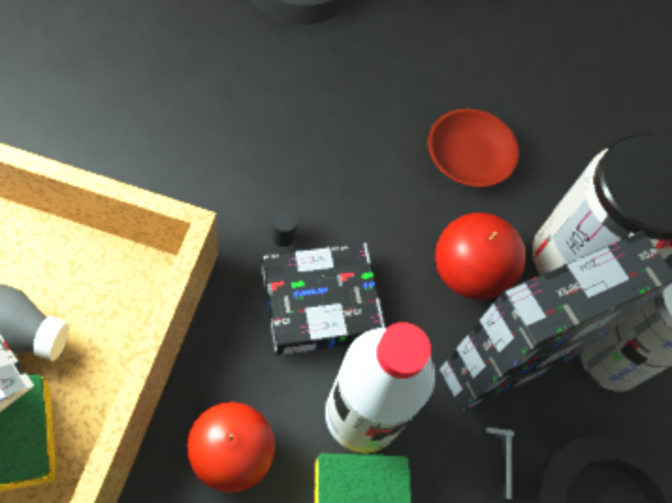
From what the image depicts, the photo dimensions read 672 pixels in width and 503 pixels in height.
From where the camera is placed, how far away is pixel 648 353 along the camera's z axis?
0.561m

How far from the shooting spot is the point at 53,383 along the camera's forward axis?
0.588m

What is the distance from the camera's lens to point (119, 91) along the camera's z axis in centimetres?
70.7

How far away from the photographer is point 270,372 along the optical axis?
0.614 metres

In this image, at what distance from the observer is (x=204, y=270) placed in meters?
0.611

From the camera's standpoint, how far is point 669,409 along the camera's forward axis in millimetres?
640

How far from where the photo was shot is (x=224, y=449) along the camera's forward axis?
1.741 feet

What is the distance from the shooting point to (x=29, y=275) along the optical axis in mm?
621
